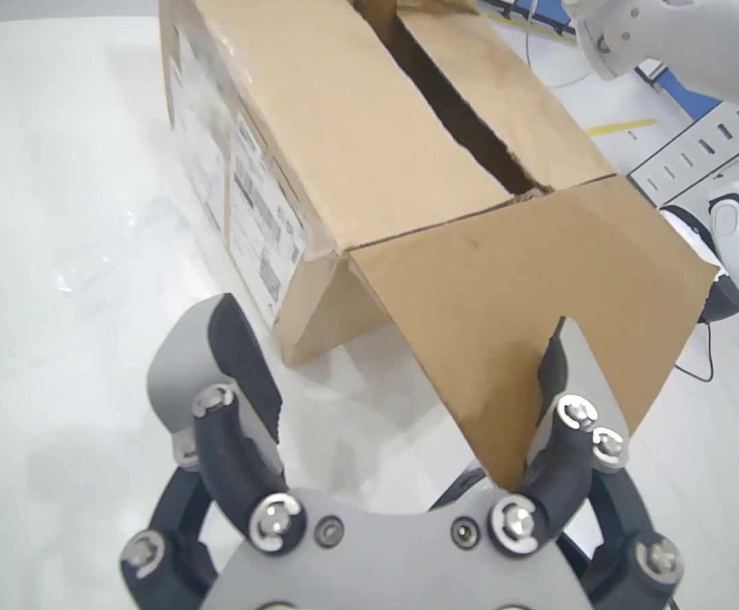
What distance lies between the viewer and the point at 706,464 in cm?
128.1

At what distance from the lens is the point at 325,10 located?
19.8 cm

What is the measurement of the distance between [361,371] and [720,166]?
10.116 feet

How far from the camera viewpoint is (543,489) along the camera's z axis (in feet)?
0.204

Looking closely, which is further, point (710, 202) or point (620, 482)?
point (710, 202)

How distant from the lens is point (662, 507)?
1105 mm

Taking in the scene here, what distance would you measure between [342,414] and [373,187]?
7.15 inches

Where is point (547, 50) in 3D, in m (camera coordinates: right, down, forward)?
(1.844, -2.672, 3.102)

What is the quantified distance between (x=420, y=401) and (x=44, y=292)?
0.289m

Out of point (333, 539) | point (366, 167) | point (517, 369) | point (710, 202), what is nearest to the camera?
point (333, 539)

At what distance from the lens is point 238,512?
0.066m

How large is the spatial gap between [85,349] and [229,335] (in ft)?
0.625

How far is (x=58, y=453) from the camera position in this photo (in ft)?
0.642

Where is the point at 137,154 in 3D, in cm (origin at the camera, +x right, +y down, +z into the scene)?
(-20.7, -13.4, 29.5)

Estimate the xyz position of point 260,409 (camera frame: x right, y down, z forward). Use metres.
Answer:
(-0.032, 0.030, 0.097)

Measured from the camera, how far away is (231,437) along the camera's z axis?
7.7 centimetres

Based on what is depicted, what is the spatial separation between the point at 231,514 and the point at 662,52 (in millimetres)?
429

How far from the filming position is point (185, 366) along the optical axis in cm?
8.8

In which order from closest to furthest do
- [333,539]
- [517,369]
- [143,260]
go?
[333,539], [517,369], [143,260]

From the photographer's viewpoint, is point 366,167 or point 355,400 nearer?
point 366,167

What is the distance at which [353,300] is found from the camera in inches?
7.26

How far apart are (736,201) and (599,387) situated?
2.282 m

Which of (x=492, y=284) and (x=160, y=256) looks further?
(x=160, y=256)
